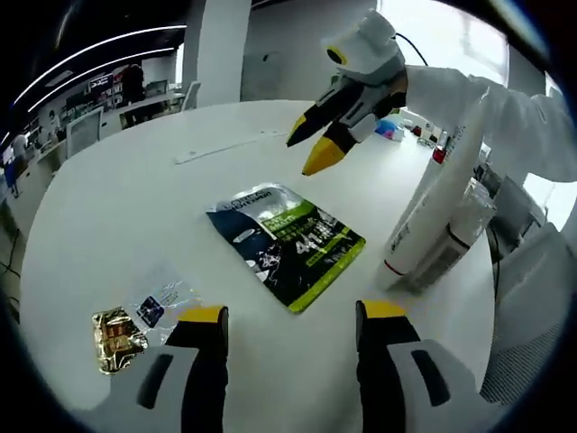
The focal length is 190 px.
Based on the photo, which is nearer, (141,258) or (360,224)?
(141,258)

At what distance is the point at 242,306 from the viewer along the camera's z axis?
0.457 ft

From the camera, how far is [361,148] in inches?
18.97

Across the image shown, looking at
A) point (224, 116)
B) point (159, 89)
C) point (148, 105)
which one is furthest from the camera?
point (159, 89)

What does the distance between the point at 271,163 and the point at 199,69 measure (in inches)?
104.74

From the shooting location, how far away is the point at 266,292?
15.2cm

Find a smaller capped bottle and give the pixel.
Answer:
[460,242]

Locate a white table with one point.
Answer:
(108, 198)

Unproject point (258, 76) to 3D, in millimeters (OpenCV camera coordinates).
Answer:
(-589, -2436, 2645)

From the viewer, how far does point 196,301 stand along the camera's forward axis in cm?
13.4

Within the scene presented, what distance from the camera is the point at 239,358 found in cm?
10.6

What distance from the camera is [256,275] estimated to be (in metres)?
0.164

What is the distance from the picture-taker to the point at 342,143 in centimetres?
17.5

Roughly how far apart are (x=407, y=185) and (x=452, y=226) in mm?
281

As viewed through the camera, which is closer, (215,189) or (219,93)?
(215,189)

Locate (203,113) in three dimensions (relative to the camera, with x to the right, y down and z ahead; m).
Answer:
(-0.359, -0.415, 0.631)

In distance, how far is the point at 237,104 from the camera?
2.645ft

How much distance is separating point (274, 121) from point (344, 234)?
501mm

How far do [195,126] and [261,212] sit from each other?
1.484 ft
